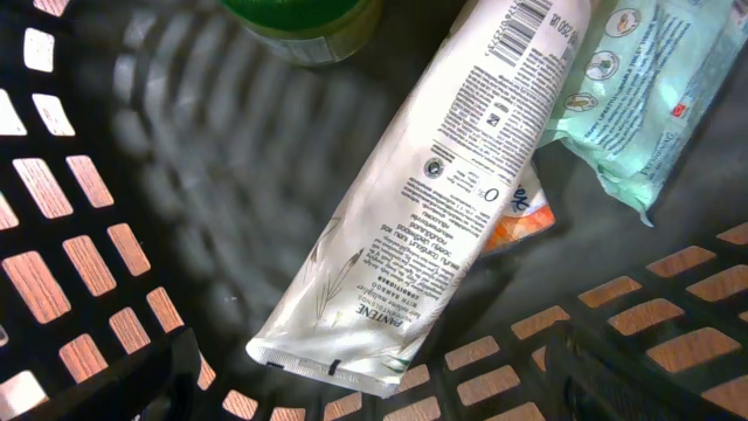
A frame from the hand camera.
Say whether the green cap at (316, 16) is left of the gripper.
yes
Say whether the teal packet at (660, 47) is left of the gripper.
no
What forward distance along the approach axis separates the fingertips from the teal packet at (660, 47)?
approximately 9.7 cm
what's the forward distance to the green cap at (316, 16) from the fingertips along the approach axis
approximately 7.4 cm
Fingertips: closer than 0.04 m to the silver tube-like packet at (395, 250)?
no
